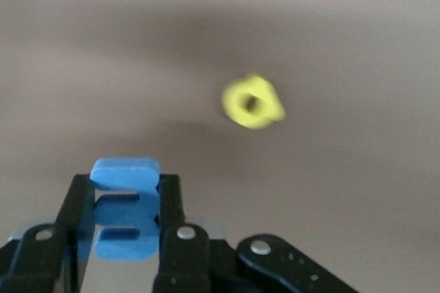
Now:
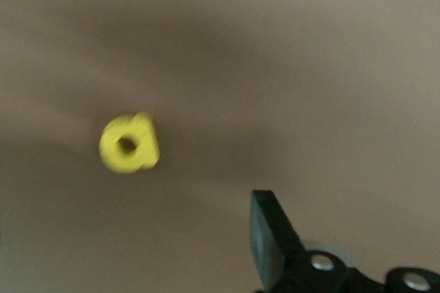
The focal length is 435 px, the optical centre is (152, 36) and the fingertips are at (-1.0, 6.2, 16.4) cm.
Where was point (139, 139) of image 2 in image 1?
[258, 95]
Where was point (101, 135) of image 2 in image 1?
[223, 101]
